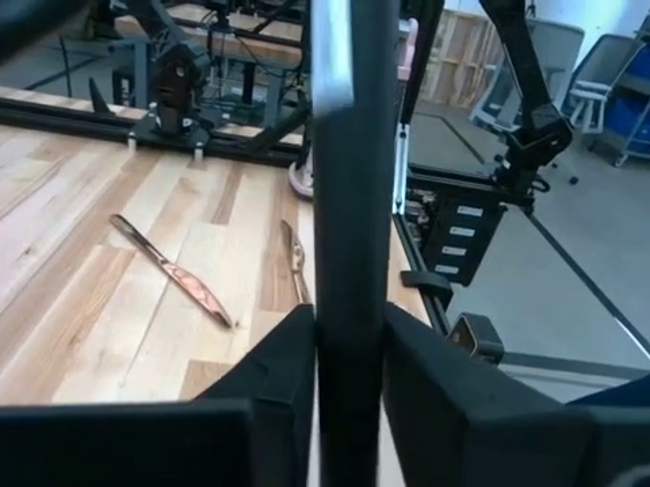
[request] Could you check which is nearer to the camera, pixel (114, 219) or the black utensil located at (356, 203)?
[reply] The black utensil located at (356, 203) is closer to the camera.
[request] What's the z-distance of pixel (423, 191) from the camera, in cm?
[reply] 78.7 cm.
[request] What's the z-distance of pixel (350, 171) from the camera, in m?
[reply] Estimated at 0.079 m.
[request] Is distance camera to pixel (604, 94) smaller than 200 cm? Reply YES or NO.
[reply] NO
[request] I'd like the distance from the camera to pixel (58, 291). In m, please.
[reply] The depth is 0.402 m.
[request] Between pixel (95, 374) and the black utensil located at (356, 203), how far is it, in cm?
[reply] My estimate is 33.3 cm.
